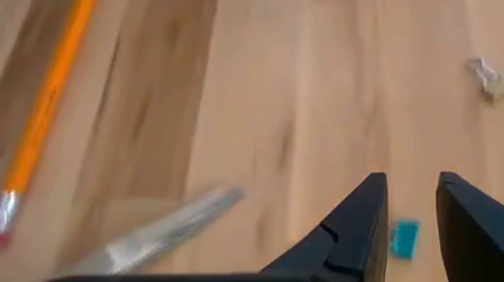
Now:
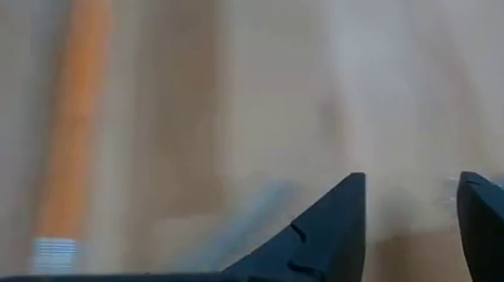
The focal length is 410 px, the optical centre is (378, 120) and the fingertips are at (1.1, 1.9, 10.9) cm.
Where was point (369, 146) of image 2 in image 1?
[309, 179]
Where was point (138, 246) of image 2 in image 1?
[85, 217]
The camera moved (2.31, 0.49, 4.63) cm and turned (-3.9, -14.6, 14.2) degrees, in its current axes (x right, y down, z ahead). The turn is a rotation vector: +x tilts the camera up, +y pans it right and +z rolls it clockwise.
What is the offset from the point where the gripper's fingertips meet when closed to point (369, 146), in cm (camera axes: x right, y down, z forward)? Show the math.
In image 1: (309, 179)
Lens distortion: small
Corrected for the turn = (309, 179) rotated by (3.9, 14.6, -14.2) degrees = (426, 153)
Parallax in x = 426 - 369 = 57 px
Pixels from centre = 426 - 378 = 48 px
Depth = (focal length * move right - pixels from centre * move ahead) / parallax = (410 * 2.31 - 48 * 4.63) / 57 = (947.1 - 222.24) / 57 = 724.86 / 57 = 12.7 cm
Right of the camera = (x - centre x) * depth / focal length = (369 - 378) * 12.7 / 410 = -0.3 cm
Down from the camera = (y - centre y) * depth / focal length = (146 - 120) * 12.7 / 410 = 0.8 cm
From the fingertips = (right, down, depth) - fingertips = (-0.3, 0.8, 12.7) - (1.1, 1.9, 10.9) = (-1.4, -1.1, 1.8) cm
Is that point where the fingertips would close? no
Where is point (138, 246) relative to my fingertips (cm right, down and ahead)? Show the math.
In image 1: (85, 217)
Lens distortion: small
Corrected for the turn = (85, 217) rotated by (3.9, 14.6, -14.2) degrees = (247, 226)
Parallax in x = 247 - 138 = 109 px
Pixels from centre = 247 - 378 = -131 px
Depth = (focal length * move right - pixels from centre * move ahead) / parallax = (410 * 2.31 - (-131) * 4.63) / 109 = (947.1 - (-606.53)) / 109 = 1553.63 / 109 = 14.3 cm
Right of the camera = (x - centre x) * depth / focal length = (138 - 378) * 14.3 / 410 = -8.4 cm
Down from the camera = (y - centre y) * depth / focal length = (246 - 120) * 14.3 / 410 = 4.4 cm
From the fingertips = (right, down, depth) - fingertips = (-8.4, 4.4, 14.3) - (1.1, 1.9, 10.9) = (-9.5, 2.5, 3.4) cm
Is that point where the fingertips would close? no
